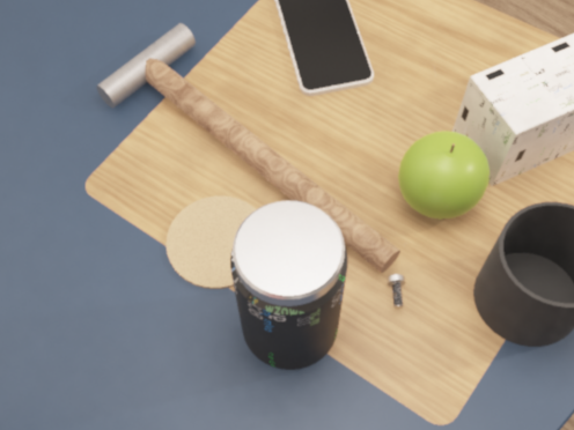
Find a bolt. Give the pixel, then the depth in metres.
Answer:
[396, 286], 0.596 metres

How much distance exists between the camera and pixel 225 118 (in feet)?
2.19

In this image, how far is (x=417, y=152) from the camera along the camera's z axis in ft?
1.98

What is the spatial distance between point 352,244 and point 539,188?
0.18 m

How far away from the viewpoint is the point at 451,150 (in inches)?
23.14

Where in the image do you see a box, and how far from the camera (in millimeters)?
[542,104], 601 millimeters

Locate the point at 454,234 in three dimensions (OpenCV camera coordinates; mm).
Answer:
(147, 17, 632)

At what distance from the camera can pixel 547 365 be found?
571 millimetres

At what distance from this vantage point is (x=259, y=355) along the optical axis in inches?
21.95

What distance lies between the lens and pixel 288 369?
563 mm

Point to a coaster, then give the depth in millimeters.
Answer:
(206, 241), 627 millimeters

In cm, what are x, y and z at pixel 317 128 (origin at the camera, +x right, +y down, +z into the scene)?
(2.9, -8.3, 69.2)

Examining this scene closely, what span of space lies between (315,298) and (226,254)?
179 mm

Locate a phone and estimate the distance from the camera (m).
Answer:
(322, 35), 0.741 m

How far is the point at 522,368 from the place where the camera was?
1.872 ft

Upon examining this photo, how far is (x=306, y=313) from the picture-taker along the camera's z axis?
1.521ft
